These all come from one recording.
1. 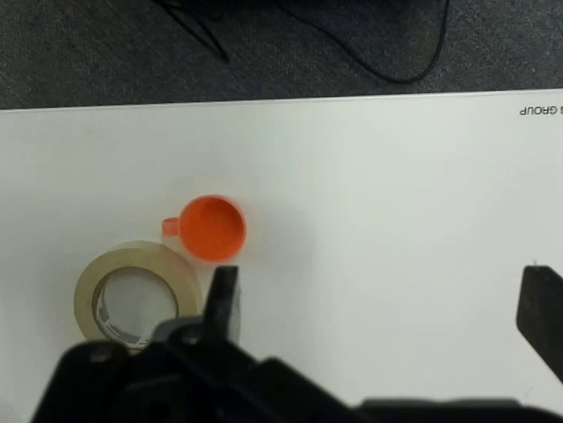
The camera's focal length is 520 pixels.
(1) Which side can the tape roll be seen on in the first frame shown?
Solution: Left.
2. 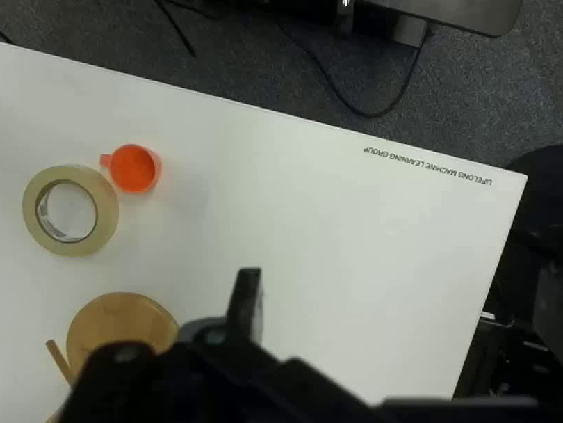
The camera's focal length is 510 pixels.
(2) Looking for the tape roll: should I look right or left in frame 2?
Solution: Left.
